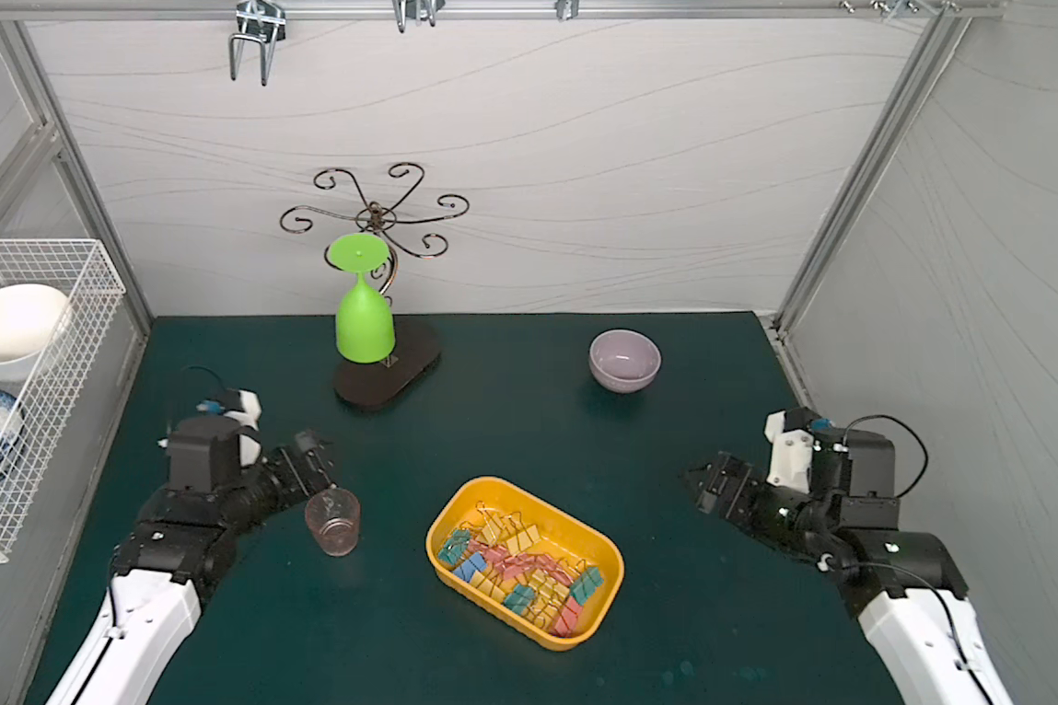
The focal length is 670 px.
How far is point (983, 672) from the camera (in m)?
0.47
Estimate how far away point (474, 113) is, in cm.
95.5
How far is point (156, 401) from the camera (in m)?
1.13
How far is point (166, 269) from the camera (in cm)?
117.3
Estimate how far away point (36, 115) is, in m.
0.92
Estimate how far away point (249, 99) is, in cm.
95.2
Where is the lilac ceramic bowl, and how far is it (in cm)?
(622, 359), 114.5 cm
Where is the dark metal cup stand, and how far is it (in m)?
(418, 350), 1.183 m
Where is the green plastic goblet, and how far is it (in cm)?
(366, 317), 91.4 cm
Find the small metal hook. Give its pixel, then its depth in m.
(567, 5), 0.800 m
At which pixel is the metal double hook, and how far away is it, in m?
(261, 21), 0.803 m
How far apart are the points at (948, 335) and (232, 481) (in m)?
0.90
